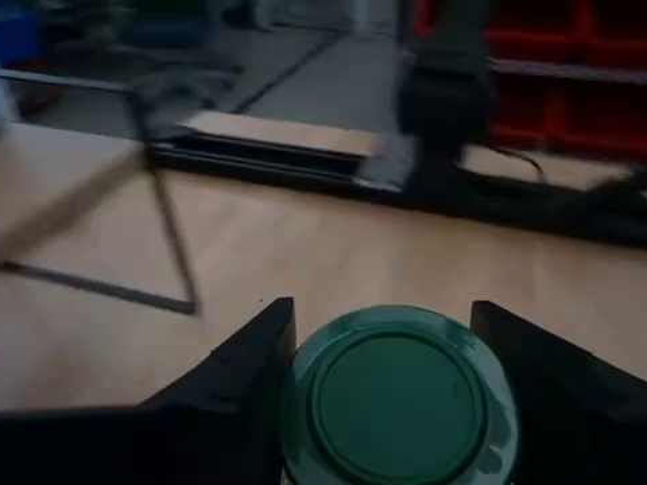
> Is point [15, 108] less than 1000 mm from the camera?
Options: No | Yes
No
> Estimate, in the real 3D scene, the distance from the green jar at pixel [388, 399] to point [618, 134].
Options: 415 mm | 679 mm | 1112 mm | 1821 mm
1821 mm
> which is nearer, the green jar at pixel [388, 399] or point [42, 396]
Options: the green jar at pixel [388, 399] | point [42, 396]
the green jar at pixel [388, 399]
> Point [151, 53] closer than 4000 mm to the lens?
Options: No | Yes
Yes
